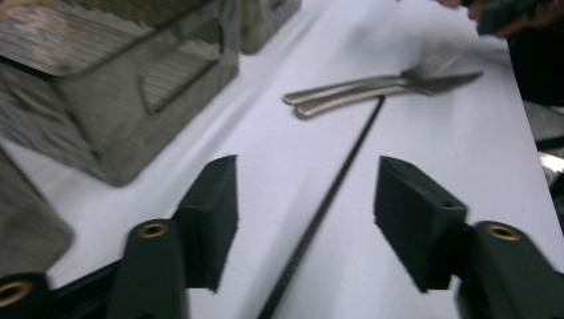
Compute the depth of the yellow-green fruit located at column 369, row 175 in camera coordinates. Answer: I don't see any yellow-green fruit in this image.
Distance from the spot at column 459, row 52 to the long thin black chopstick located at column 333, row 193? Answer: 277 mm
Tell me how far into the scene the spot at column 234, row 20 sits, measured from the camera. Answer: 221 mm
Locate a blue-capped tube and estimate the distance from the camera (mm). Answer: I don't see a blue-capped tube.
